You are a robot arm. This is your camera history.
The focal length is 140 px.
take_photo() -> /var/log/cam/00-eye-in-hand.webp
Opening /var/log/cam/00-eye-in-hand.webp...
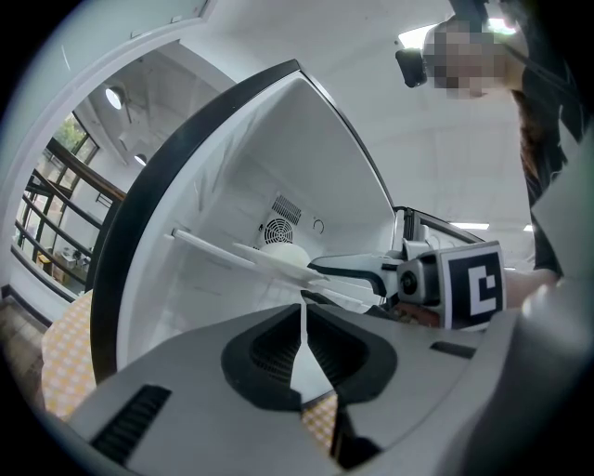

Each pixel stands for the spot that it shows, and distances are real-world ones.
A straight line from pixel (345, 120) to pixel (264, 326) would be 27.2 cm long.
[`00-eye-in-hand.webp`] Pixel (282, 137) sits 21.8 cm from the camera.
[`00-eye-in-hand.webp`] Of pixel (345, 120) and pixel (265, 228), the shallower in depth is pixel (345, 120).
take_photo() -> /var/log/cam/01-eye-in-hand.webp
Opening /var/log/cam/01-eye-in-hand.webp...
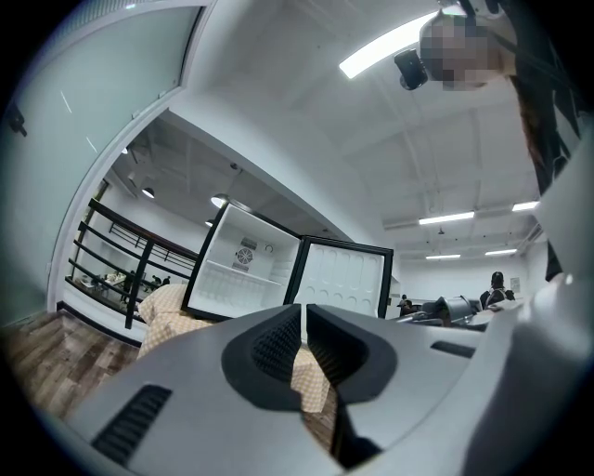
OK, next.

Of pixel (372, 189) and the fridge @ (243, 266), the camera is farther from pixel (372, 189).
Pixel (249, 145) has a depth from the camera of 147.7 cm.
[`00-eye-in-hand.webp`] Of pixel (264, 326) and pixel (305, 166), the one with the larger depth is pixel (305, 166).
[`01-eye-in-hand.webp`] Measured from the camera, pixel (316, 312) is 9.1 cm away.
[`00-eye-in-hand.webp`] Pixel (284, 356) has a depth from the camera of 8.0 cm.
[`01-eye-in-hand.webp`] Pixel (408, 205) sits 326.1 cm from the camera.
